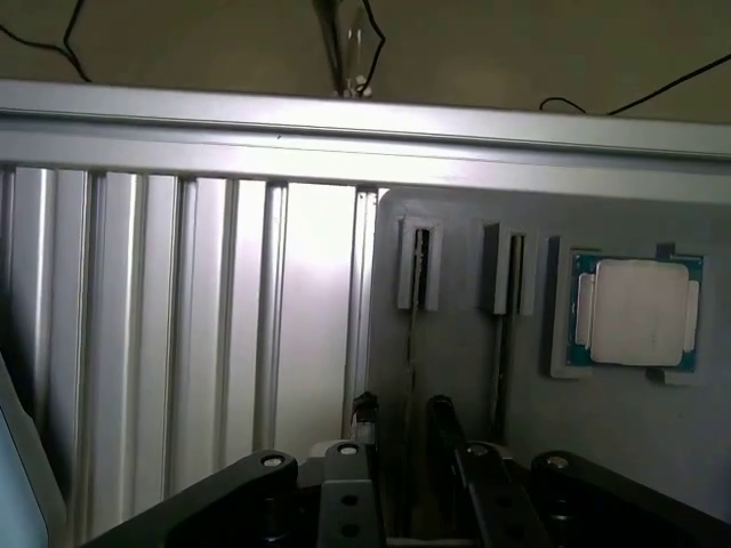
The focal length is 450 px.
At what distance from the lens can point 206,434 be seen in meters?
0.200

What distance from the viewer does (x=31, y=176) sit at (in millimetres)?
193

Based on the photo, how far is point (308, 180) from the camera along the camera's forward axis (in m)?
0.197

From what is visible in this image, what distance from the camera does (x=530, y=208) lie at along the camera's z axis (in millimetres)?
193

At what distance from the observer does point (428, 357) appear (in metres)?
0.192

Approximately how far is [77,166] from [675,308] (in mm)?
258

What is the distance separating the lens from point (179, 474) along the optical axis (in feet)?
0.656

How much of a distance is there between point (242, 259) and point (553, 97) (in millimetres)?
1072

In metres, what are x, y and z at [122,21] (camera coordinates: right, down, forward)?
(-0.572, -0.611, 1.051)

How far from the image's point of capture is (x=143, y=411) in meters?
0.198

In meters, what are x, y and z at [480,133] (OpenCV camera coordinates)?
(0.050, -0.064, 0.195)

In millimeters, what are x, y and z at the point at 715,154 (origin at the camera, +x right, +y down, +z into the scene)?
(155, -55, 196)

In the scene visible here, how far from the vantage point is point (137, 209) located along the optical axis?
196 mm

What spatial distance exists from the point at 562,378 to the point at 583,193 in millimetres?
81

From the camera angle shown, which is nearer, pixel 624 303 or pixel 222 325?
pixel 624 303

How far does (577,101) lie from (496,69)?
207mm

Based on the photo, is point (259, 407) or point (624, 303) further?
point (259, 407)

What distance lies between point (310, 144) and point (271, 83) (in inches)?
37.98

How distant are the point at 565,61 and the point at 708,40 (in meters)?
0.335

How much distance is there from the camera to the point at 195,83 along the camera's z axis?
105.2 cm
